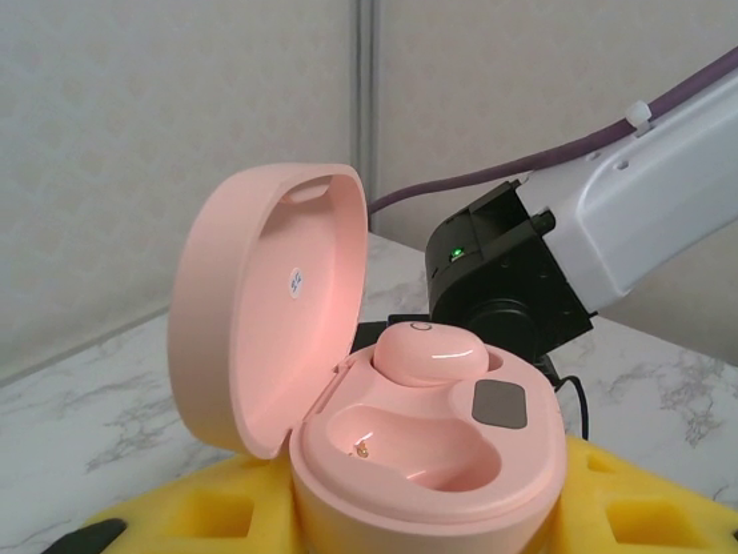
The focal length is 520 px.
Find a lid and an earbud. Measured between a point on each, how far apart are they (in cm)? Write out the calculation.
Lid: at (273, 260), depth ≈ 8.1 cm
Earbud: at (416, 353), depth ≈ 9.2 cm
Gap in the image plane ≈ 2.7 cm
Depth gap = 9.2 - 8.1 = 1.1 cm
Distance = √(gap in the image plane² + depth gap²) = √(2.7² + 1.1²) = 2.9 cm
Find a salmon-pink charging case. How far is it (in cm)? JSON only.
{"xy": [430, 469], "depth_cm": 7.5}
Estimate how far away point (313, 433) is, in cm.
7.4
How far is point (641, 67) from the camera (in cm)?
64.6
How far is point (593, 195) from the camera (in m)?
0.218
